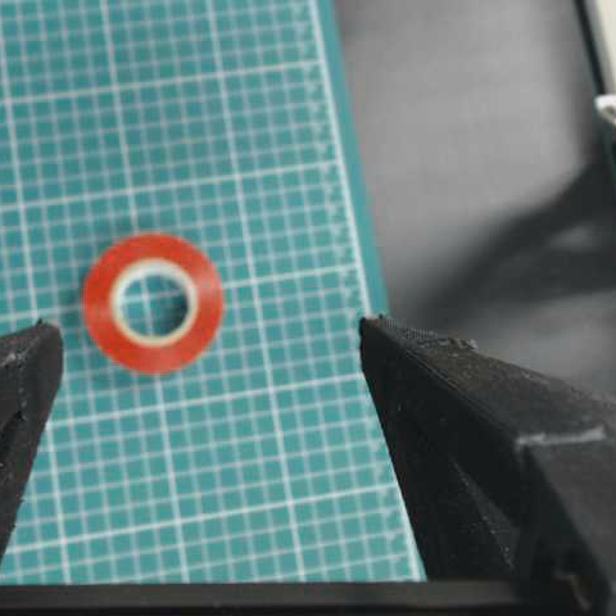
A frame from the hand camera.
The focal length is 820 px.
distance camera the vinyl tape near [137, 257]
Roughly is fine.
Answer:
0.35 m
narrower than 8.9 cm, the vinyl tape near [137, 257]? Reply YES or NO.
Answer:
YES
